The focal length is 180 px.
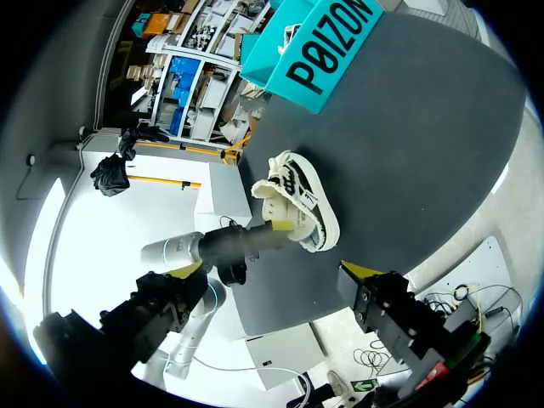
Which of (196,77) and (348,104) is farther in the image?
(196,77)

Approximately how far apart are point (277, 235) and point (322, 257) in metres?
0.119

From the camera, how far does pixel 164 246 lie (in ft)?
1.096

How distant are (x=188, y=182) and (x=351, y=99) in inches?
62.10

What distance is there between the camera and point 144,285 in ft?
0.211

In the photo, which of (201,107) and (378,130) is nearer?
(378,130)

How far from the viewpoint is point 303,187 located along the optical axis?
1.165 ft

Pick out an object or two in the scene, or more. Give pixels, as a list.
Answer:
- shoe [297,208]

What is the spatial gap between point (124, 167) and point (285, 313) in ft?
5.316

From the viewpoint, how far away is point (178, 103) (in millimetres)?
2203

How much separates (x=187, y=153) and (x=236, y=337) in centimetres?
231.1

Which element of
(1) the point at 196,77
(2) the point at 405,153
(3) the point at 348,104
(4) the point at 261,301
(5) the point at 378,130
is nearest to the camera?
(2) the point at 405,153

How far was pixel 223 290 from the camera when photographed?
15.29 inches

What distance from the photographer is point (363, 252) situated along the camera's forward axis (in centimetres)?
28.0

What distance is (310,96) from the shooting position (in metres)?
0.354

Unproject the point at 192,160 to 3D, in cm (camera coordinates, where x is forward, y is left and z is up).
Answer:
(227.4, 112.6, 58.9)

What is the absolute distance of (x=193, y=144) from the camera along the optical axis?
2.332 m

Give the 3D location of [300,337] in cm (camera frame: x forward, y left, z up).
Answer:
(110.1, -21.5, -106.9)
